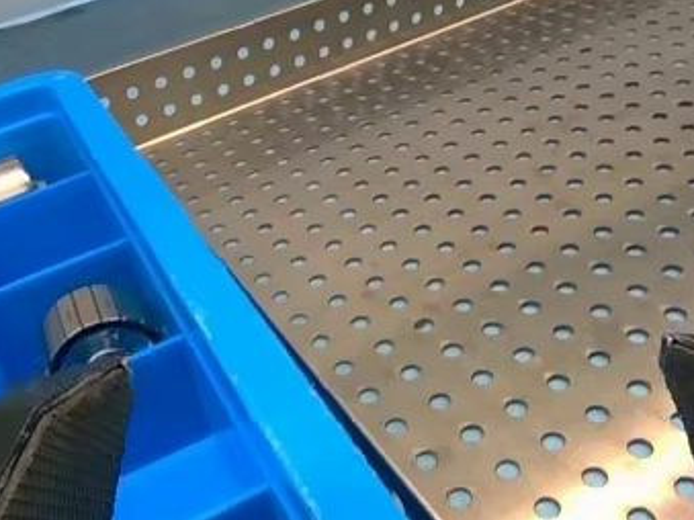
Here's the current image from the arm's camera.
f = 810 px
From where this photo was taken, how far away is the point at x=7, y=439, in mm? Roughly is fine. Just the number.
75
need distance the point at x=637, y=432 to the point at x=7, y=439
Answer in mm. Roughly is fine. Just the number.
185
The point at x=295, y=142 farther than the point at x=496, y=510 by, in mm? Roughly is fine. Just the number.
186
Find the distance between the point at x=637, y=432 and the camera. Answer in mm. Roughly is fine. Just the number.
221
